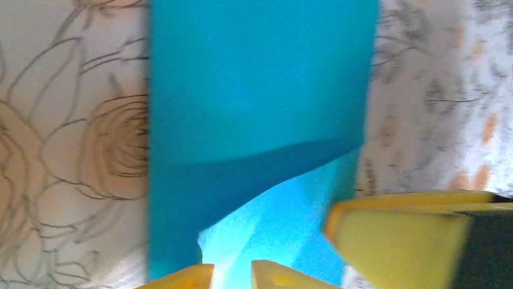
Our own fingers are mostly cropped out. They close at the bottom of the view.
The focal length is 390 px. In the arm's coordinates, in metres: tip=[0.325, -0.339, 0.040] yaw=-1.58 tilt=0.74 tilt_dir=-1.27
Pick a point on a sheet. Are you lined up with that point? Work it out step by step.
Sheet: at (264, 45)
Spot straight below the gripper: (182, 246)
Offset right in the image ≈ 0.030 m
Offset up in the image ≈ 0.053 m
Image right, in the arm's axes = (cos(yaw), sin(yaw)) = (cos(-1.58), sin(-1.58)) = (-0.009, -1.000)
Image up, in the arm's axes = (-sin(yaw), cos(yaw)) = (1.000, -0.009)
Move = offset right × image right + offset up × image up = 0.030 × (-0.009, -1.000) + 0.053 × (1.000, -0.009) = (0.053, -0.030) m
Target = tip + move = (0.325, -0.339) + (0.053, -0.030) = (0.378, -0.369) m
Distance to move = √(0.053² + (-0.030)²) = 0.061 m
Lined up (within 0.02 m)? 0.061 ≥ 0.02, so no
